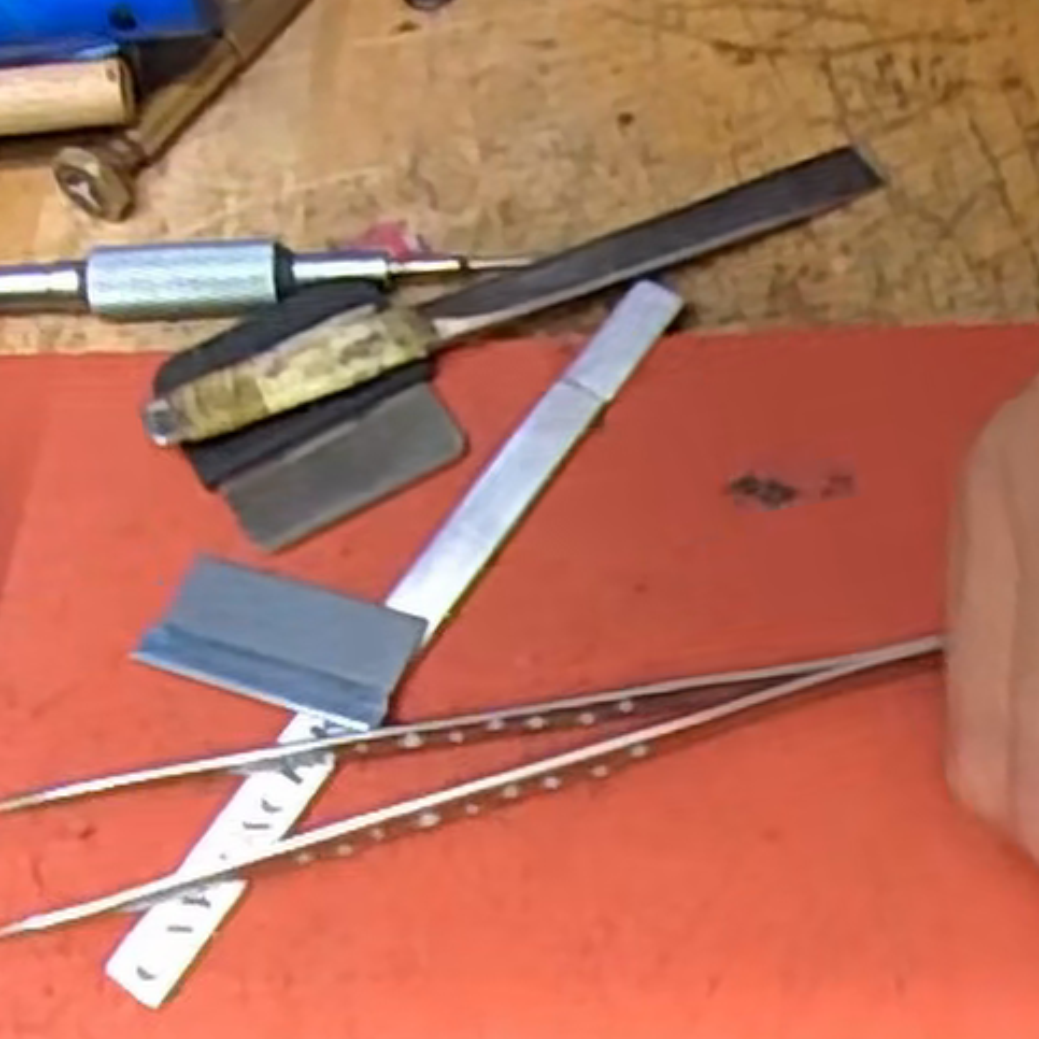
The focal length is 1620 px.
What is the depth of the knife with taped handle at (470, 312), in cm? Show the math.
Endpoints: (144, 429), (870, 159)
Real size ≈ 12.2 cm
Apparent size = sqrt((870 - 144)^2 + (429 - 159)^2) = 775 px
Distance = focal length * real size / apparent size = 1620 * 12.2 / 775 = 25.5 cm
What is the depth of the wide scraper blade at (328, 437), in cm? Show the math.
Endpoints: (199, 480), (433, 358)
Real size ≈ 4.0 cm
Apparent size = sqrt((433 - 199)^2 + (480 - 358)^2) = 264 px
Distance = focal length * real size / apparent size = 1620 * 4.0 / 264 = 24.5 cm
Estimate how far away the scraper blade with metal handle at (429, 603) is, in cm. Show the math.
Endpoints: (658, 283), (127, 996)
Real size ≈ 12.7 cm
Apparent size = sqrt((658 - 127)^2 + (996 - 283)^2) = 889 px
Distance = focal length * real size / apparent size = 1620 * 12.7 / 889 = 23.1 cm
